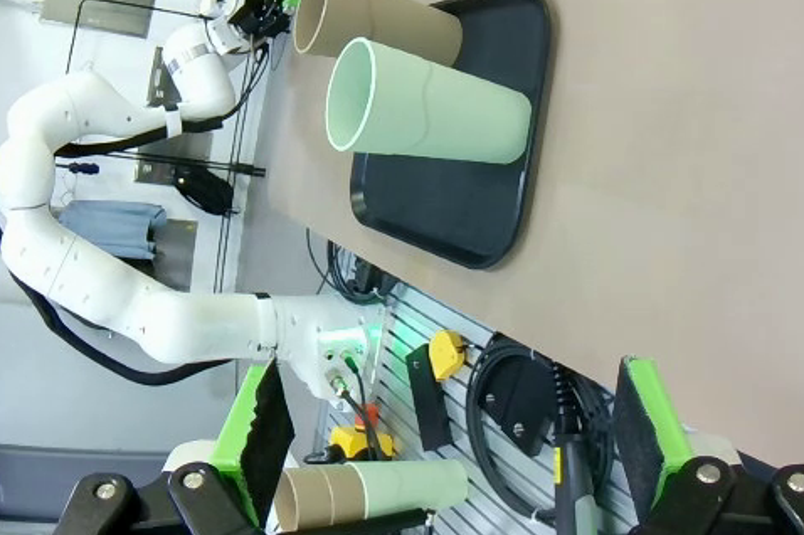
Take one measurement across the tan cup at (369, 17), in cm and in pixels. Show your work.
Actual size ≈ 16.9 cm
Endpoints: (297, 8), (461, 29)
Size in pixels = √((461 − 297)² + (29 − 8)²) = 165 px
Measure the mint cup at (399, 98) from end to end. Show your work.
Actual size ≈ 16.9 cm
Endpoints: (328, 92), (529, 109)
Size in pixels = √((529 − 328)² + (109 − 92)²) = 202 px
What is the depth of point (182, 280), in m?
4.112
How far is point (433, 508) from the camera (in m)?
0.733
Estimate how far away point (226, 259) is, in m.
4.252
